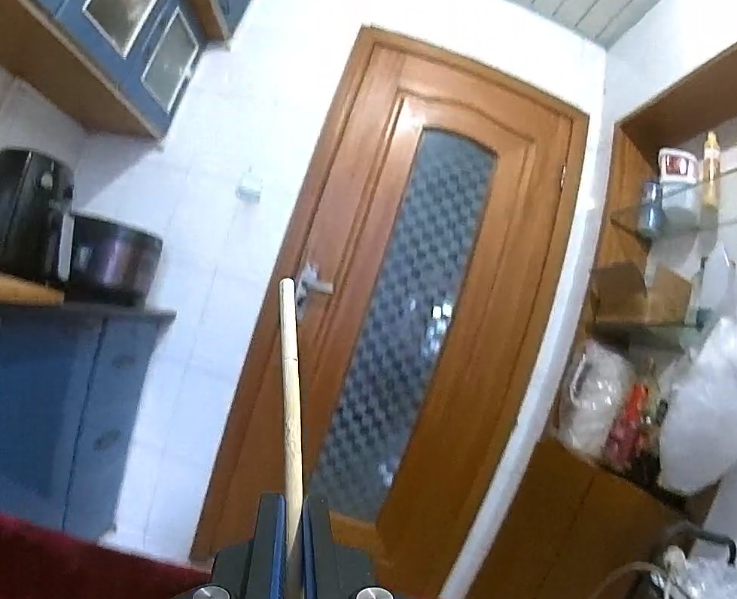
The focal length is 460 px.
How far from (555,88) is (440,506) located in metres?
1.550

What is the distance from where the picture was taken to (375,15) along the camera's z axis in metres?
1.479

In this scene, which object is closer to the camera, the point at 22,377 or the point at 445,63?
the point at 22,377

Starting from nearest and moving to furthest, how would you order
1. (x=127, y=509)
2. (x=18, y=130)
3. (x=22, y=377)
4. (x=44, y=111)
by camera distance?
(x=22, y=377) → (x=18, y=130) → (x=44, y=111) → (x=127, y=509)

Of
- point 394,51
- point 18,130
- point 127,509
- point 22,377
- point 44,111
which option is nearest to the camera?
point 22,377

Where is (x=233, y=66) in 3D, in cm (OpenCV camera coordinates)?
(-42.2, -82.4, 141.6)

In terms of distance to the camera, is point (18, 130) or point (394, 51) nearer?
point (18, 130)

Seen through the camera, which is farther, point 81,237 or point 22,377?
point 81,237

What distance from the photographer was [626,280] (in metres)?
1.117

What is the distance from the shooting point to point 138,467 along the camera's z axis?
4.280 ft

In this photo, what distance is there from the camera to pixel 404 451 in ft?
4.581

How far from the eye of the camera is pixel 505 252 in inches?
57.33

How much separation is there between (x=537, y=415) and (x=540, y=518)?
0.377 m

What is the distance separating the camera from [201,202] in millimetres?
1380

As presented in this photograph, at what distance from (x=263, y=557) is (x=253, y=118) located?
4.993 feet

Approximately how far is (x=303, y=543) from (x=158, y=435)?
1.438 metres

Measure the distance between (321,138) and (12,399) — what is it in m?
1.154

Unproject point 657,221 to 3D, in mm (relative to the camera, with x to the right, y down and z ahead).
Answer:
(920, -287, 1260)

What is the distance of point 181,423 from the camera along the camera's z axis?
1.332m

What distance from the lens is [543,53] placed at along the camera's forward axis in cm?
153.8

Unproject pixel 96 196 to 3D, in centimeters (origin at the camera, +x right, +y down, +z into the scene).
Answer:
(-88.1, -38.3, 134.1)

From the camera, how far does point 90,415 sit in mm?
965

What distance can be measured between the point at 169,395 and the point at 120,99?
0.909 meters
